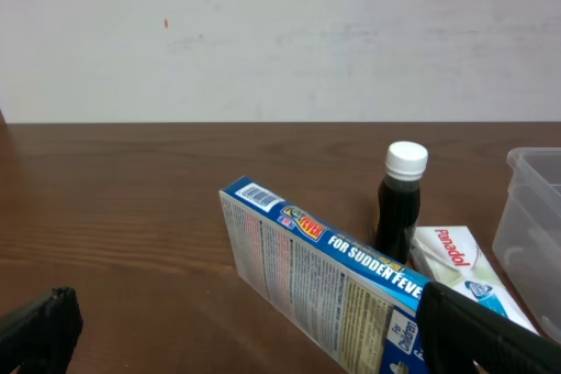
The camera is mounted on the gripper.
Left/right direction to push the dark bottle to the container located at <540, 243>: right.
The vertical direction in the picture that takes the dark bottle to the container located at <540, 243> is down.
